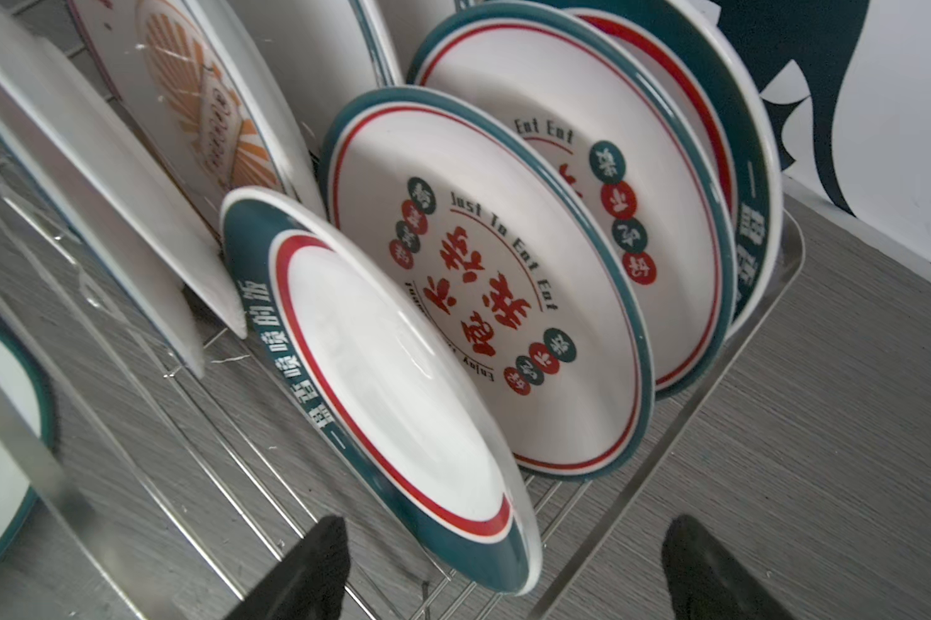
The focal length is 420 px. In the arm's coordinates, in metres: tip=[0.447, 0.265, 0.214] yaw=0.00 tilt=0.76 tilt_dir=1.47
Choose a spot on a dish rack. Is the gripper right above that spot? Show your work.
Dish rack: pixel (413, 619)
Spot straight below the gripper: (486, 482)
Gap right in the image ≈ -0.038 m
Gap up in the image ≈ -0.083 m
Image right, in the arm's axes = (cos(yaw), sin(yaw)) = (cos(0.00), sin(0.00)) = (1.000, 0.000)
Image up, in the arm's axes = (-sin(yaw), cos(yaw)) = (0.000, 1.000)
Move = gap right × image right + gap up × image up = -0.038 × (1.000, 0.000) + (-0.083) × (0.000, 1.000) = (-0.038, -0.083) m
Goal = tip + move = (0.447, 0.265) + (-0.038, -0.083) = (0.409, 0.182) m
Length of the move = √((-0.038)² + (-0.083)²) = 0.091 m
Lined up (within 0.02 m)? 0.091 ≥ 0.02, so no
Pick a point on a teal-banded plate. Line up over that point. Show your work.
Teal-banded plate: pixel (442, 194)
Spot straight below the gripper: (486, 482)
Gap right in the image ≈ -0.021 m
Gap up in the image ≈ 0.113 m
Image right, in the arm's axes = (cos(yaw), sin(yaw)) = (cos(0.00), sin(0.00)) = (1.000, 0.000)
Image up, in the arm's axes = (-sin(yaw), cos(yaw)) = (0.000, 1.000)
Move = gap right × image right + gap up × image up = -0.021 × (1.000, 0.000) + 0.113 × (0.000, 1.000) = (-0.021, 0.113) m
Goal = tip + move = (0.447, 0.265) + (-0.021, 0.113) = (0.426, 0.378) m
Length of the move = √((-0.021)² + 0.113²) = 0.115 m
Lined up before moving (within 0.02 m)? 0.115 ≥ 0.02, so no
